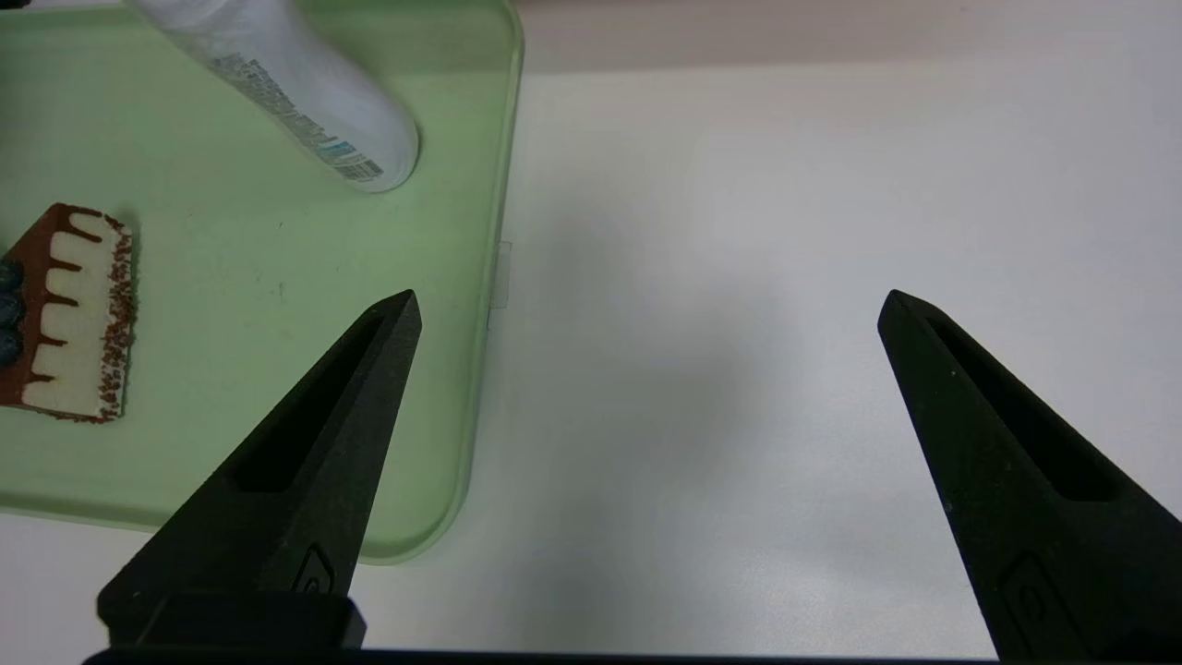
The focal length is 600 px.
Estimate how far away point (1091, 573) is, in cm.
6.3
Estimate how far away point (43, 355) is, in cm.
25.2
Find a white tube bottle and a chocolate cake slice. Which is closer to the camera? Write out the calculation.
White tube bottle: pixel (247, 38), depth ≈ 18.5 cm
Chocolate cake slice: pixel (67, 308), depth ≈ 26.3 cm
Compare the depths: 18.5 < 26.3
Answer: white tube bottle
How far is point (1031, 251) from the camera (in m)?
0.230
